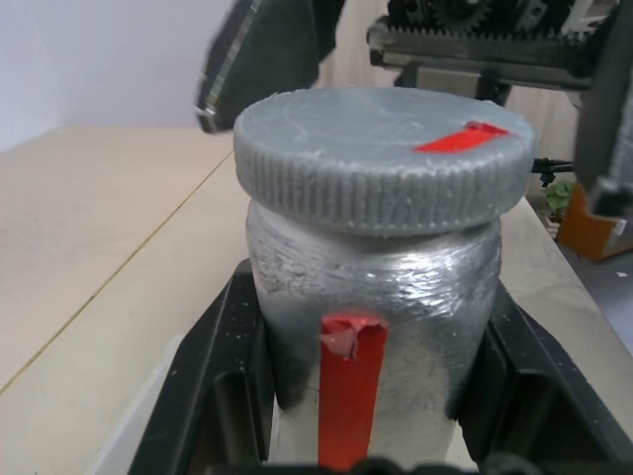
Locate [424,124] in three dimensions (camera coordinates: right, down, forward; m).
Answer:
(0.017, -0.018, 0.061)

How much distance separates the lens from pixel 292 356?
0.066m

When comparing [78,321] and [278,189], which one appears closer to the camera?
[278,189]

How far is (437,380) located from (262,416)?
0.030m

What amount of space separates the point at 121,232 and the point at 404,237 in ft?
1.312

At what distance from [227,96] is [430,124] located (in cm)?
3.7

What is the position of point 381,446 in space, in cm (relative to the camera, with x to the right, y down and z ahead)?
(1.2, 3.8, 7.1)

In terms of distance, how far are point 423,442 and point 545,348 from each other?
0.094 ft

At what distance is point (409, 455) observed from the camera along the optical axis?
74mm

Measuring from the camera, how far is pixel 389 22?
0.343ft

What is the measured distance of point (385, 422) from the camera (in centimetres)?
6.7

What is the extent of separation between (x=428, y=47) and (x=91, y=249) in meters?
0.366

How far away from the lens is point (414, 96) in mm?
73

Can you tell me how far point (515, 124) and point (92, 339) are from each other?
0.294 metres

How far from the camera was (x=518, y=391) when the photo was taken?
0.061m

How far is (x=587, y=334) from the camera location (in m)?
0.261

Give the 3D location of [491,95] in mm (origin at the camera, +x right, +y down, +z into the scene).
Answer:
(44, -37, 99)

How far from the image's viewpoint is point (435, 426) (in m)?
0.071

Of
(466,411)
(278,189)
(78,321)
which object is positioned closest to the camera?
(278,189)

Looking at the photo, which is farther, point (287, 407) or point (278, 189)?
point (287, 407)

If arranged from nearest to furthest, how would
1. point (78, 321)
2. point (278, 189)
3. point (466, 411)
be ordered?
point (278, 189) → point (466, 411) → point (78, 321)

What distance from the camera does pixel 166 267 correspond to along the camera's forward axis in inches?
13.31

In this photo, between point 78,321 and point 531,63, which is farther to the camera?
point 78,321
